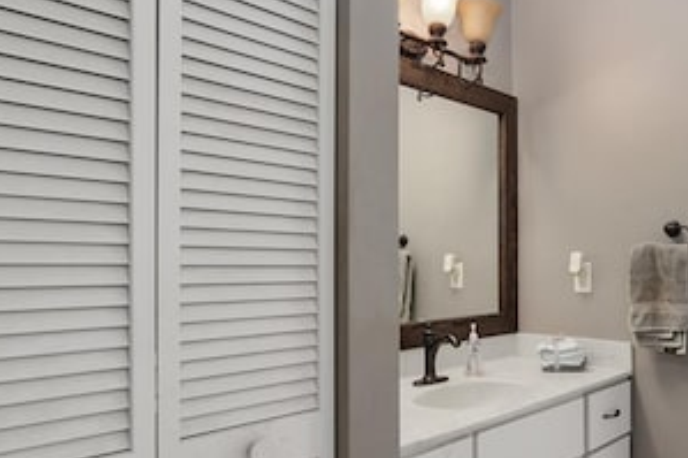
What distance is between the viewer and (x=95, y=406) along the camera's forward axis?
0.91 m

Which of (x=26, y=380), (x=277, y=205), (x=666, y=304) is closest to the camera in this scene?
(x=26, y=380)

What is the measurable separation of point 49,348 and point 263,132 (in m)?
0.43

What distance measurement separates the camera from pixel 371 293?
114 centimetres

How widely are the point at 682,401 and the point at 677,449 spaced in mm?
179

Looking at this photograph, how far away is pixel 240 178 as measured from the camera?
3.41 ft

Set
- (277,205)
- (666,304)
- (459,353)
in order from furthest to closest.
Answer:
(459,353)
(666,304)
(277,205)

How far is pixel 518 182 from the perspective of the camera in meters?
2.60

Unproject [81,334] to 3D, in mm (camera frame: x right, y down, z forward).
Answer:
(-328, 142, 903)

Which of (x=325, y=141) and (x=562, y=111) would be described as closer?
(x=325, y=141)

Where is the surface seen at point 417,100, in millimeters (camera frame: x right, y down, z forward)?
(292, -479, 2312)

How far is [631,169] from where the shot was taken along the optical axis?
7.16 ft

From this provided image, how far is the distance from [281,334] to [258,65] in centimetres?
44

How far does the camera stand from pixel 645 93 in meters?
2.15

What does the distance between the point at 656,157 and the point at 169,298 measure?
1.85m

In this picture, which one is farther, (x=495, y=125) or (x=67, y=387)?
(x=495, y=125)

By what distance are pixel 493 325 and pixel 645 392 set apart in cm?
66

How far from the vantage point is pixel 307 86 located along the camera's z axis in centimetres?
111

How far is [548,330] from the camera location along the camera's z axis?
2.47 metres

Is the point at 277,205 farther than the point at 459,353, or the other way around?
the point at 459,353

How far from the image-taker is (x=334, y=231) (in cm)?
113

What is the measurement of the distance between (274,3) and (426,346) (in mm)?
1369

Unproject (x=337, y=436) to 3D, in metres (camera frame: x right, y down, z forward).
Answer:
(0.00, 0.37, 1.12)
